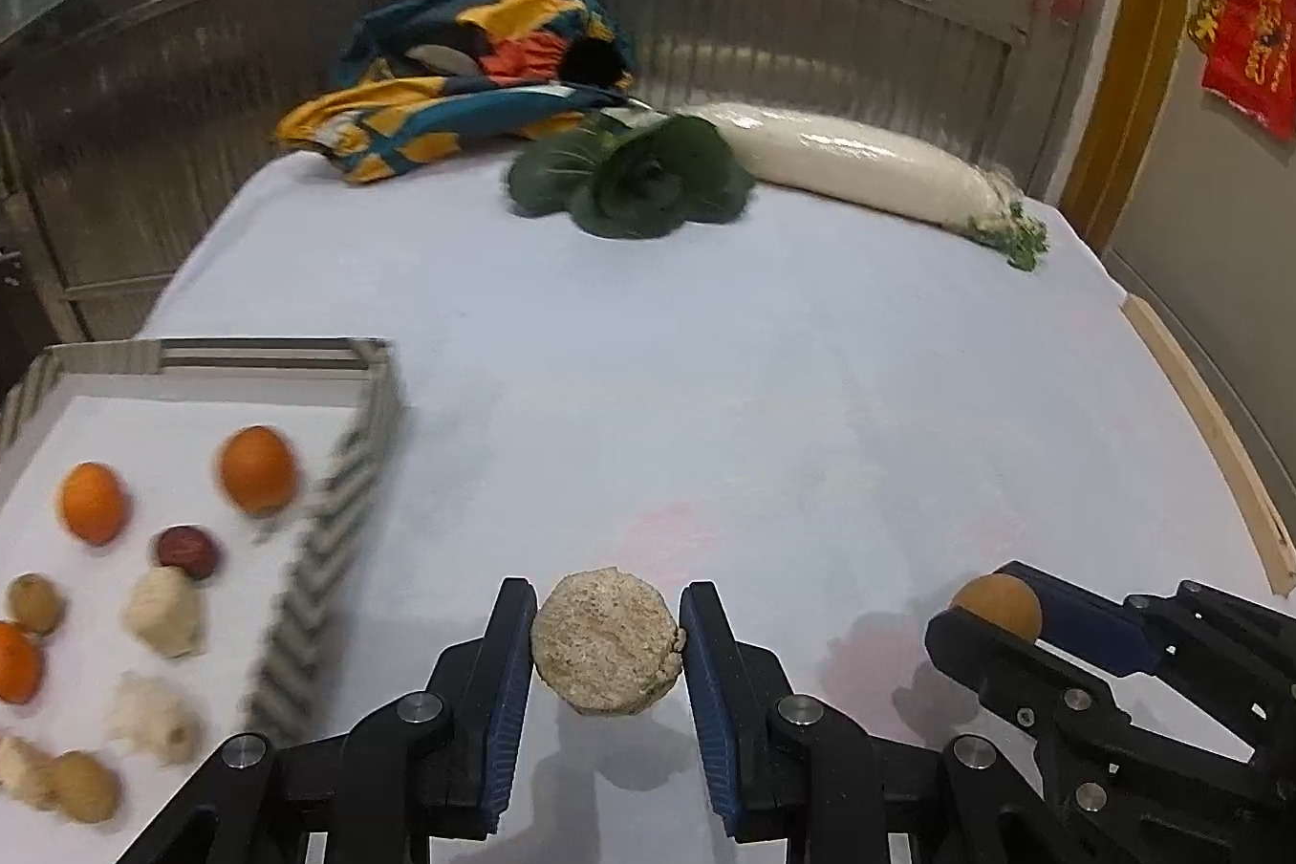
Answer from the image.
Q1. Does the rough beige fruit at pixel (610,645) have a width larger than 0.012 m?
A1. yes

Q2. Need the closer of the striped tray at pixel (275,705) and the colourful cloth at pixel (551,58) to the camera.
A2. the striped tray

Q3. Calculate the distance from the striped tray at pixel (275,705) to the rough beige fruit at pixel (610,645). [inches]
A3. 3.8 in

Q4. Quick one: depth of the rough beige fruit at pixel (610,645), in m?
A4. 0.107 m

